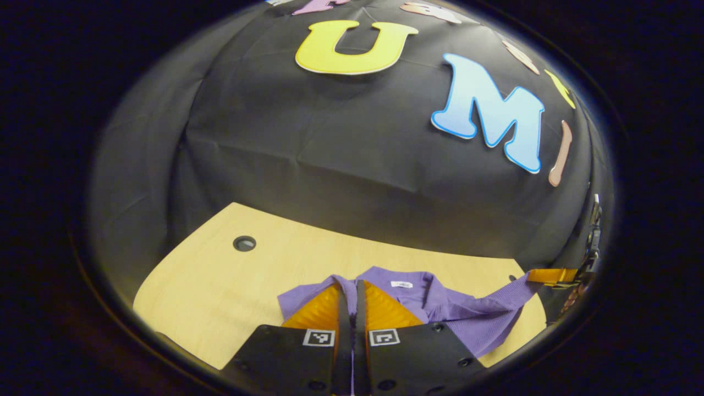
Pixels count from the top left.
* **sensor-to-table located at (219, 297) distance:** 20.4 centimetres
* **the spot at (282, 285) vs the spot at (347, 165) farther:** the spot at (347, 165)
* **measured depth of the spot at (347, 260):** 39.8 centimetres
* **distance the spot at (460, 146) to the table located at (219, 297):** 63.1 centimetres
